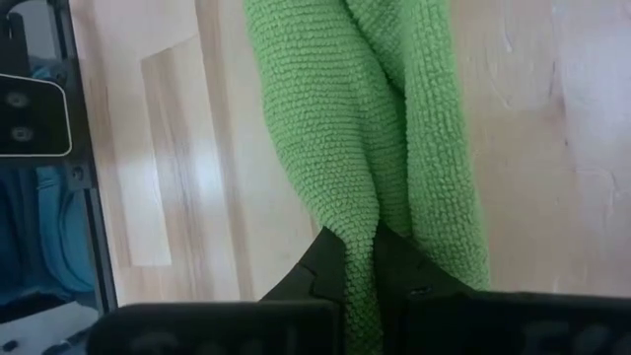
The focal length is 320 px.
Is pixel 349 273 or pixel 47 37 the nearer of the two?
pixel 349 273

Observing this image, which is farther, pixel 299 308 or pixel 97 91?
pixel 97 91

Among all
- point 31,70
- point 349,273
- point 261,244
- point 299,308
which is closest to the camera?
point 299,308

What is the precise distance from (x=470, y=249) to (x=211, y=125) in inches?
4.73

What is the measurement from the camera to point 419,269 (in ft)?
0.232

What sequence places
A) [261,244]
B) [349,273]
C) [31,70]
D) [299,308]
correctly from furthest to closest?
[31,70], [261,244], [349,273], [299,308]

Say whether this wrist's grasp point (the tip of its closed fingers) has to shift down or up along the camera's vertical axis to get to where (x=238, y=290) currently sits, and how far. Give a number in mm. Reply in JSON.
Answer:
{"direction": "down", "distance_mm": 34}

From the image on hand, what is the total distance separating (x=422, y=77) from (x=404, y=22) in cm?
2.0

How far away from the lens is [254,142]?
5.54 inches

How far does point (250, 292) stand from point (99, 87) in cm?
14.9

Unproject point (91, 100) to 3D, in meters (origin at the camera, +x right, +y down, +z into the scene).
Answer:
(-0.136, -0.047, 0.190)

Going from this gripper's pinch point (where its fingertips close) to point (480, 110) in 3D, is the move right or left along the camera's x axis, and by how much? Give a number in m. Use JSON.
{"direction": "right", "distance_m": 0.042}

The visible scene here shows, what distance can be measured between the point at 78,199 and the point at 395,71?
0.214 metres

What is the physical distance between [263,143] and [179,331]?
0.356ft

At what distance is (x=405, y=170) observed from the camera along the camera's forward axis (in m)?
0.102

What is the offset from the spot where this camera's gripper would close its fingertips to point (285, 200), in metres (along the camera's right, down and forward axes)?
(-0.024, -0.009, 0.027)

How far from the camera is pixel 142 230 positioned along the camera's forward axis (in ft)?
0.585

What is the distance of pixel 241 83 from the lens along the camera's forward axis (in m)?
0.142

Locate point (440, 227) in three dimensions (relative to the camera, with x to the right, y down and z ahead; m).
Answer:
(0.035, 0.014, 0.090)

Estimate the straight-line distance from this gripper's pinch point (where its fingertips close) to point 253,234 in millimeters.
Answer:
53

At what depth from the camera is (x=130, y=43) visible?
17.2 centimetres

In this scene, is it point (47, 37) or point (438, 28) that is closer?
point (438, 28)

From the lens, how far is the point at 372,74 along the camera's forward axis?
101 mm

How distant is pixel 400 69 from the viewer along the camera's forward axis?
0.102 metres

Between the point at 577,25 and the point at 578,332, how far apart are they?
93mm

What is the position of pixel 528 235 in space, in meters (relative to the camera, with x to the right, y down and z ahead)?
(0.066, 0.017, 0.099)

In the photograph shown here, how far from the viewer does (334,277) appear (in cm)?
6.8
